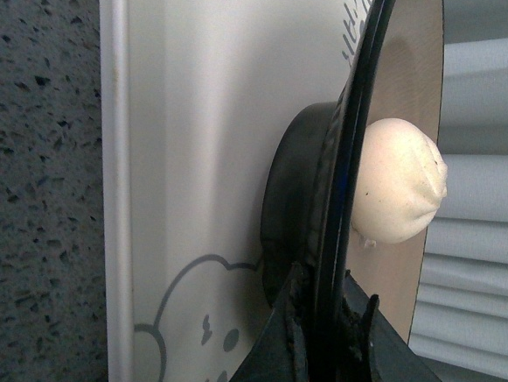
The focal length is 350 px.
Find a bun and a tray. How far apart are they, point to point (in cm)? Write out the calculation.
Bun: at (398, 186), depth: about 13.7 cm
Tray: at (200, 111), depth: about 11.8 cm
Offset across the image: about 7.8 cm
Depth offset = 13.7 - 11.8 = 1.9 cm
Distance = sqrt(offset across the image^2 + depth offset^2) = sqrt(7.8^2 + 1.9^2) = 8.0 cm
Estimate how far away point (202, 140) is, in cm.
11.9
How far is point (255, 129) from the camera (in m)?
0.146
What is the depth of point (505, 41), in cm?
28.6
